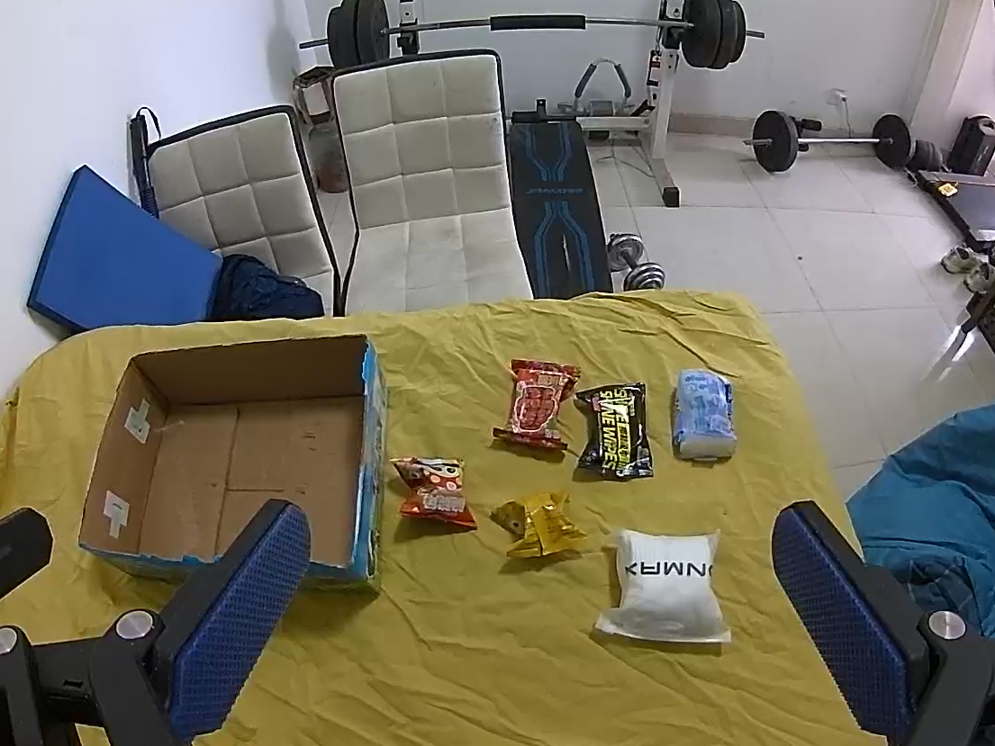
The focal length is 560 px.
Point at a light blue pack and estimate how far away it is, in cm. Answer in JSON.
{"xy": [703, 415], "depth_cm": 59.4}
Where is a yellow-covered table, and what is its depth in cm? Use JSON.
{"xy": [510, 680], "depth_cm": 45.0}
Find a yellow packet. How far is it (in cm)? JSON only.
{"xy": [541, 523], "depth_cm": 51.4}
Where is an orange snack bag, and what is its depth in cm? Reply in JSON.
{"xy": [438, 491], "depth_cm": 53.1}
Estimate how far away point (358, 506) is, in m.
0.449
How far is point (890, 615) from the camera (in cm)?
7.1
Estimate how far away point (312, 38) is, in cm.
193.4
